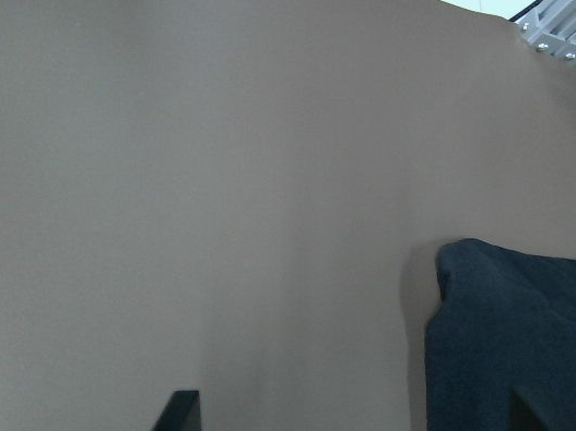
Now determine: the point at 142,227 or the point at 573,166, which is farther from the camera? point at 573,166
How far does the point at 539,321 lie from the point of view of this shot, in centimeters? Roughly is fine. 36
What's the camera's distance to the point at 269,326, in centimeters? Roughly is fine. 31
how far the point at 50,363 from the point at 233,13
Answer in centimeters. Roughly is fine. 27
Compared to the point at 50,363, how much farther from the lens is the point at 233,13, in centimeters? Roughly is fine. 12
